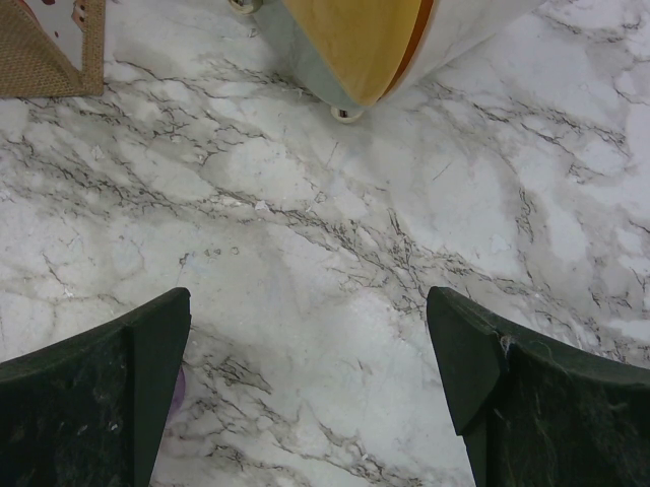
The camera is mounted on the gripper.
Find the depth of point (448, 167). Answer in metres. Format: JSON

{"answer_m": 0.302}

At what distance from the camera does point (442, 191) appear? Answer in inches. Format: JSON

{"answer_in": 11.8}

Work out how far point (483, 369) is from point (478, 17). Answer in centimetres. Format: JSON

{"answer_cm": 14.5}

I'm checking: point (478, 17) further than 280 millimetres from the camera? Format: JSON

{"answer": false}

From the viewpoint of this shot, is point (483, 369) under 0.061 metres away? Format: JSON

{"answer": false}

